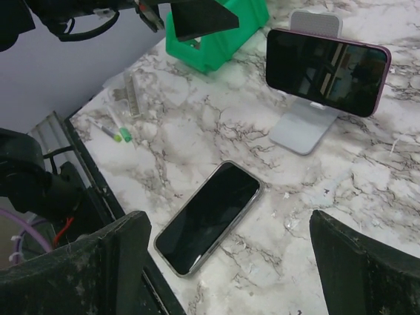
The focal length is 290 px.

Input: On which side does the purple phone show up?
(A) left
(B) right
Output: B
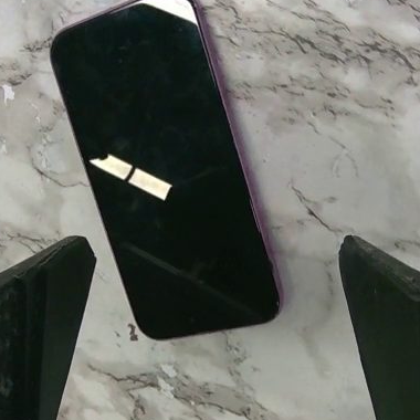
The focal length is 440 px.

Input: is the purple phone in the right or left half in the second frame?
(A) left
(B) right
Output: A
